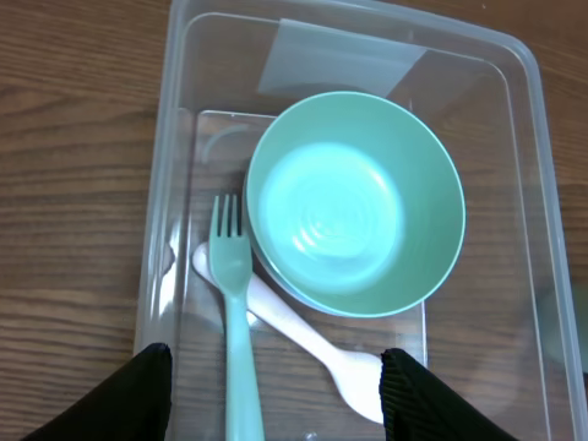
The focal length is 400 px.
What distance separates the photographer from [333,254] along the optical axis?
246 mm

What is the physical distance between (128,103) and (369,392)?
0.236 meters

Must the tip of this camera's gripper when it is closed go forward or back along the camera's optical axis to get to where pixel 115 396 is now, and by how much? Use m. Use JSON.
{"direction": "back", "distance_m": 0.029}

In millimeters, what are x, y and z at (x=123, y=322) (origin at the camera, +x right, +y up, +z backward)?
(-98, -59, -223)

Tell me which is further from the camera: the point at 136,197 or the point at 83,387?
the point at 136,197

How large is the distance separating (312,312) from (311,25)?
0.538ft

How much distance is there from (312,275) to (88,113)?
0.563ft

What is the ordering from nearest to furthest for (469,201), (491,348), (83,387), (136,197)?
(83,387), (136,197), (491,348), (469,201)

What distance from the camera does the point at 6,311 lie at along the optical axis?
0.209 m

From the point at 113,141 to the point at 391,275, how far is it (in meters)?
0.189

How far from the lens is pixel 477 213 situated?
0.301 meters

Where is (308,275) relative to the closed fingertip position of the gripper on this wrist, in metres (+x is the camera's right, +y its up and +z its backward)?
(0.013, 0.002, -0.140)

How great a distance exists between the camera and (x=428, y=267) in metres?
0.221

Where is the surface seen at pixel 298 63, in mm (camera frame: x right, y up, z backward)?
(2, 85, -216)

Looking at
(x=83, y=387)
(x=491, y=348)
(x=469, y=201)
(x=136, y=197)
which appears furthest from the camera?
(x=469, y=201)

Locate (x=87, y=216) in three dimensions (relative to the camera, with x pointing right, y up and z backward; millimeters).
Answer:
(-123, 2, -231)

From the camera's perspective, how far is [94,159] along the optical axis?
0.238 meters

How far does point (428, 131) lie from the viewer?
0.728 feet

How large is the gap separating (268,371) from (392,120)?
0.537ft

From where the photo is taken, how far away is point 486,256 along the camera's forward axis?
29.5cm

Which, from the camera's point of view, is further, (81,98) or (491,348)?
(491,348)

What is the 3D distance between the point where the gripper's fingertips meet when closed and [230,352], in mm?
131

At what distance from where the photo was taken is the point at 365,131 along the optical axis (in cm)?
23.7

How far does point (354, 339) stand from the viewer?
0.839 ft

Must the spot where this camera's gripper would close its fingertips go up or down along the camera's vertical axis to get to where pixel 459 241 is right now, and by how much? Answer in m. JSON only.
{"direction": "up", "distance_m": 0.023}

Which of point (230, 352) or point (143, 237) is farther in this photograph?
point (143, 237)

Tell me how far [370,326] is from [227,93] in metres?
0.174
